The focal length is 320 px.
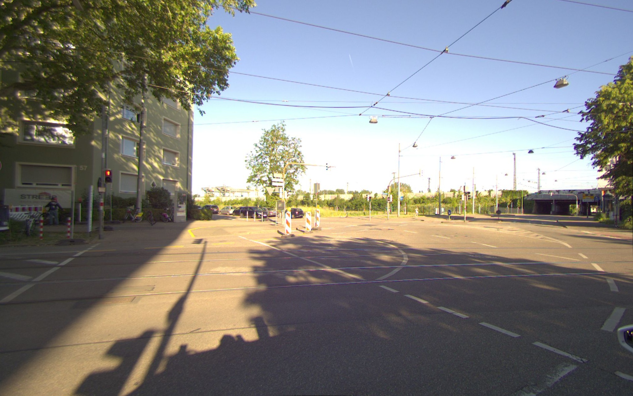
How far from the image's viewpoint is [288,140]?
60.5 meters

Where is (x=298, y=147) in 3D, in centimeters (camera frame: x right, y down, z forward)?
(-353, -877, 5601)

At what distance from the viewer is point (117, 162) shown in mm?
26127

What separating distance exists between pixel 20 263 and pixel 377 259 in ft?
29.2

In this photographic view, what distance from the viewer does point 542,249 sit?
1158 centimetres

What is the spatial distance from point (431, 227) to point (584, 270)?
12626 mm

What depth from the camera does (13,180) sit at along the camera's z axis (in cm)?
2164

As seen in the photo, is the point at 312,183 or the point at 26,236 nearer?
the point at 26,236

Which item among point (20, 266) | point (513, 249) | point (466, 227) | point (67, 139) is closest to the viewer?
point (20, 266)

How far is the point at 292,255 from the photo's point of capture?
9.42 meters

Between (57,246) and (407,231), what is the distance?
15.4m

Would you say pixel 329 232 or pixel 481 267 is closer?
pixel 481 267

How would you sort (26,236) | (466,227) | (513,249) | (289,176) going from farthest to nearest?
(289,176) > (466,227) > (26,236) > (513,249)

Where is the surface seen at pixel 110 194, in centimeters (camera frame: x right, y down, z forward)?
(-1394, -41, 2169)

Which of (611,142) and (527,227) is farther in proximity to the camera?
(611,142)

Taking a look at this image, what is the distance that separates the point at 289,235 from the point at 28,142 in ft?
65.9

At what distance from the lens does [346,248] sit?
37.0ft

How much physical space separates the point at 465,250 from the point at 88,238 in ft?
48.8

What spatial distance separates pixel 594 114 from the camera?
95.7 ft

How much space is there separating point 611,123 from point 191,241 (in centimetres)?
3513

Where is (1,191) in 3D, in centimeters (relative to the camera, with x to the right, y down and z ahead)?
(-2091, -57, 2138)

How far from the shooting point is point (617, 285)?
21.0 feet

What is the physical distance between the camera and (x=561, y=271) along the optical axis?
25.6 ft
